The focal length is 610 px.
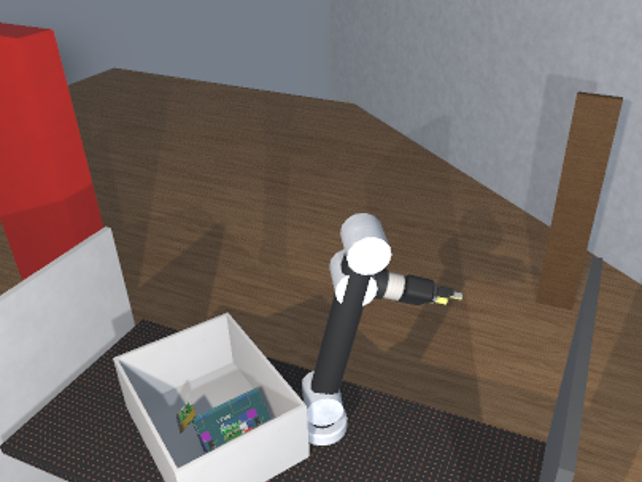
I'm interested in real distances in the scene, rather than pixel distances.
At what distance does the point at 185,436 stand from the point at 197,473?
0.867 ft

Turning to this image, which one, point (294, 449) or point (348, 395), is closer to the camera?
point (294, 449)

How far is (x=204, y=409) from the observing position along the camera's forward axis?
1.574m

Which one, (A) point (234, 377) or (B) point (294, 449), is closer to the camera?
(B) point (294, 449)

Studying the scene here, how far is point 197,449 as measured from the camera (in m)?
1.469

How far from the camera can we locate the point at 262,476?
4.509 ft

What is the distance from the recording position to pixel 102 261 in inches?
69.57

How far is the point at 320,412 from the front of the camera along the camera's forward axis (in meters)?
1.413

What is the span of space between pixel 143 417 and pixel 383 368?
1644mm

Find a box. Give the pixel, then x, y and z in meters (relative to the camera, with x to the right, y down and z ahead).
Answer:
[231, 419], at (-0.212, 0.427, 1.468)

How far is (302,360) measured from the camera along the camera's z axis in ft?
9.543

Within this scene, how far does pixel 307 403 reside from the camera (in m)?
1.410

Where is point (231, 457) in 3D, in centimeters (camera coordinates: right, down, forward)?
(-18.6, 45.4, 128.7)

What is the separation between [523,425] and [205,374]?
1496 mm

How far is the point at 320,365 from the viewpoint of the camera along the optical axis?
137.9 centimetres

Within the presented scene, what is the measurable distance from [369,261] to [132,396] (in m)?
0.642

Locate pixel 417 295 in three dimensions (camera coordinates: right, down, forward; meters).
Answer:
(0.205, 0.117, 1.280)
